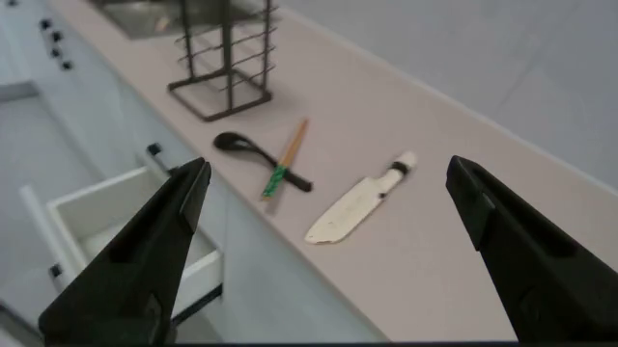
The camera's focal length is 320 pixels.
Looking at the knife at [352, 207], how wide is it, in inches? Best guess: 1.7 inches.
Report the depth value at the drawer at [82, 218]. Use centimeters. That's 71.9 centimeters.
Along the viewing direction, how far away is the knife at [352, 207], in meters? The knife at [352, 207] sits about 0.426 meters away.
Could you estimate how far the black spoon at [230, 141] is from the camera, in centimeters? It's 45.5 centimeters away.
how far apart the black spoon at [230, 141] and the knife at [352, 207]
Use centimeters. I'd say 19.9 centimeters.
